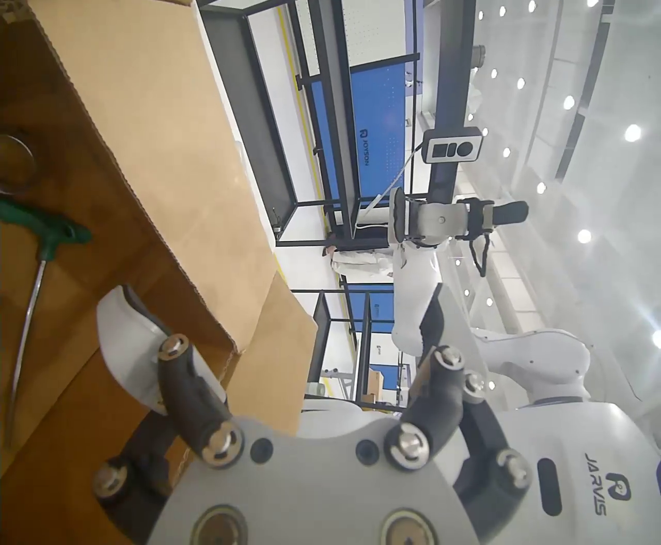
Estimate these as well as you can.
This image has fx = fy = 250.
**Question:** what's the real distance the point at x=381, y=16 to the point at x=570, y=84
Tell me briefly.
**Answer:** I'd say 3.86 meters.

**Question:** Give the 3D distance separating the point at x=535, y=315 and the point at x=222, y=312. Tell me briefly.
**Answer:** That's roughly 5.98 meters.

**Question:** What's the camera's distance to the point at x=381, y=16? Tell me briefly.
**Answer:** Approximately 1.89 meters.

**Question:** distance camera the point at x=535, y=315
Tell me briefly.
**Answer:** That's 4.41 meters.

